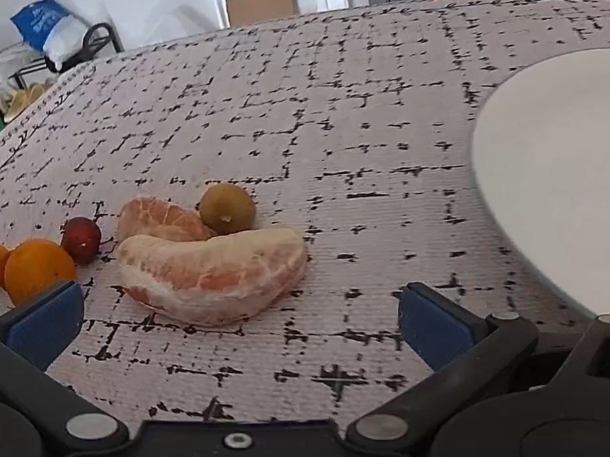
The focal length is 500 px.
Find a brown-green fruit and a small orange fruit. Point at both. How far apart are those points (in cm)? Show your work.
Brown-green fruit: at (225, 209), depth ≈ 23.5 cm
Small orange fruit: at (38, 262), depth ≈ 21.8 cm
Difference across the image ≈ 9.2 cm
Depth difference = 23.5 − 21.8 = 1.7 cm
Straight-line distance = √(difference across the image² + depth difference²) = √(9.2² + 1.7²) = 9.4 cm
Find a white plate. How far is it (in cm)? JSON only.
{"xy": [585, 143], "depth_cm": 20.3}
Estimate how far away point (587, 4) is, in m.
0.351
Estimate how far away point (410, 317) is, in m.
0.117
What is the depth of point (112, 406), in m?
0.177
